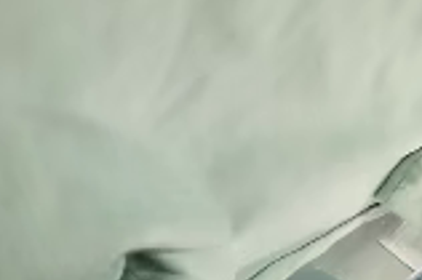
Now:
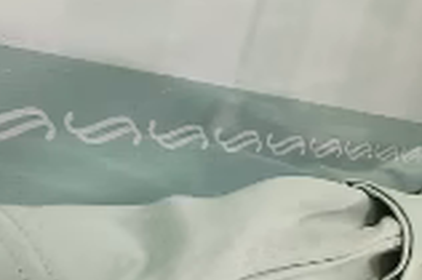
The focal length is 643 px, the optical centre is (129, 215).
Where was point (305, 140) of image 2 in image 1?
out of view
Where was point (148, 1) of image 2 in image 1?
out of view
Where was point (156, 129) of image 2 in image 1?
out of view
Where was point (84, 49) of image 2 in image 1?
out of view
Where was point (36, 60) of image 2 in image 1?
out of view
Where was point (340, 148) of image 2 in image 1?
out of view
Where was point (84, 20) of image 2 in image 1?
out of view
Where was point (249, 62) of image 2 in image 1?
out of view
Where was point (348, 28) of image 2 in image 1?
out of view
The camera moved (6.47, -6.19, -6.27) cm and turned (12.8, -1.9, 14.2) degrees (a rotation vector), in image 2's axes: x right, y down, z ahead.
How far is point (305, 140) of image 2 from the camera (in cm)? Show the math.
In image 1: out of view, so can't triangulate
Estimated depth ~ 27.6 cm
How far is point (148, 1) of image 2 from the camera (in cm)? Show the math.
In image 1: out of view, so can't triangulate
Estimated depth ~ 18.2 cm
